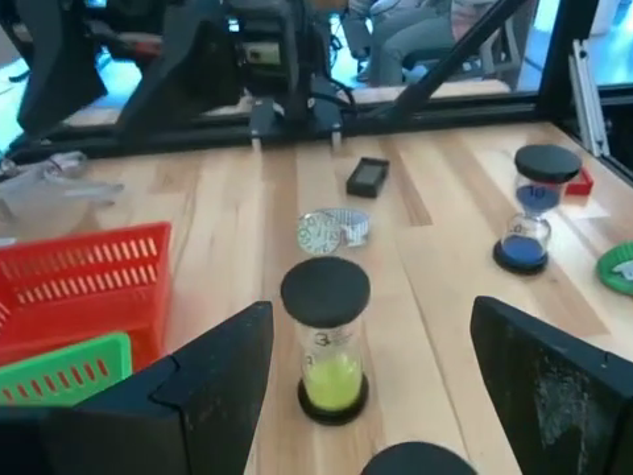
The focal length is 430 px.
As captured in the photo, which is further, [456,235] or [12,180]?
[12,180]

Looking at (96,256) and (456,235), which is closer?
(96,256)

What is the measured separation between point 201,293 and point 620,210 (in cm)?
41.5

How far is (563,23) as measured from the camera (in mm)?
514

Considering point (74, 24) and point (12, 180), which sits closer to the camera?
point (74, 24)

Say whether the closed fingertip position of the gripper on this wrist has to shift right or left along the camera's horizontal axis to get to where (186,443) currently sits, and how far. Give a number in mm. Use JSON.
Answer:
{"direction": "left", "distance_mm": 34}

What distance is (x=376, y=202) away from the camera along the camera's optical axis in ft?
1.499

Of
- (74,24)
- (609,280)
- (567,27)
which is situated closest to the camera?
(74,24)

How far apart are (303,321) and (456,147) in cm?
41.9

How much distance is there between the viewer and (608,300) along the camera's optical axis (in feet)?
1.063

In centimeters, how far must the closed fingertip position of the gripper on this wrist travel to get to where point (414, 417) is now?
18.4

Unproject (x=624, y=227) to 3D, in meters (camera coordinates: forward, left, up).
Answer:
(0.393, -0.297, 0.010)

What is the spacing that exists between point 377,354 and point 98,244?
236 mm

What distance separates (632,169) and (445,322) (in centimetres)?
52.0

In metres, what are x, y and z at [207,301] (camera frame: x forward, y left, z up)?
(0.356, 0.089, -0.053)

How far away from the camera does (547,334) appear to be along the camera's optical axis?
0.263ft

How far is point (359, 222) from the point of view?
1.271 ft

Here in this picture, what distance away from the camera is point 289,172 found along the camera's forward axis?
20.60 inches

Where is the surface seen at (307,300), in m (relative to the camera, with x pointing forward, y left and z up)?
(0.213, 0.004, -0.031)

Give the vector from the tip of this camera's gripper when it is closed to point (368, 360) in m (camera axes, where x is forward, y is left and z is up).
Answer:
(0.190, -0.021, -0.067)

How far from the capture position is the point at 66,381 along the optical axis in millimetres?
257

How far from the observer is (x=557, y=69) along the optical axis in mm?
547

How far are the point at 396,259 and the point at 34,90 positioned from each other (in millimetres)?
283

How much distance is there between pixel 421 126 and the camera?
0.587 m

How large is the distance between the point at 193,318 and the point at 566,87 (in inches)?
21.71

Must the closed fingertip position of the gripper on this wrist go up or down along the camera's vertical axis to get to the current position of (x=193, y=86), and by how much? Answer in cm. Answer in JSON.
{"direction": "up", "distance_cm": 10.4}

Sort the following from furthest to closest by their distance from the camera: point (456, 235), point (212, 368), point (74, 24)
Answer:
1. point (456, 235)
2. point (74, 24)
3. point (212, 368)
